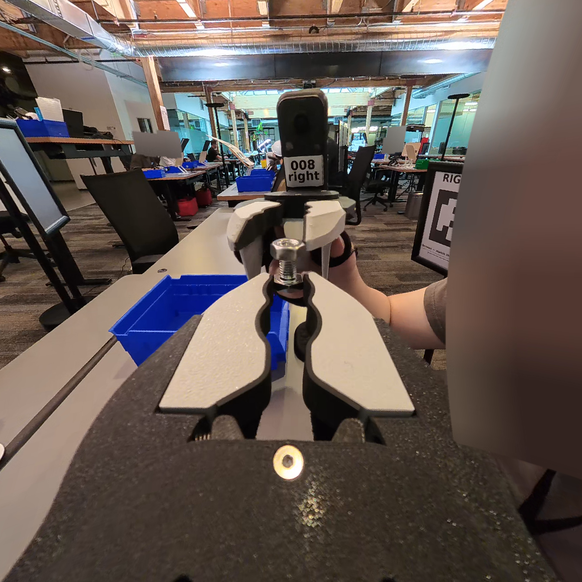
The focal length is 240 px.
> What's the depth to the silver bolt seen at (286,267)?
approx. 0.129 m
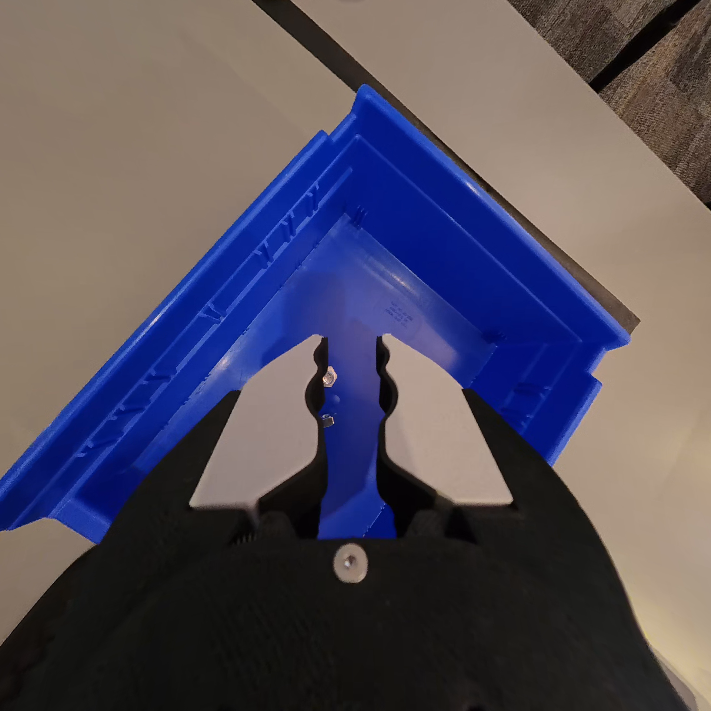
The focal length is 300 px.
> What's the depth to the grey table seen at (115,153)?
approx. 0.225 m
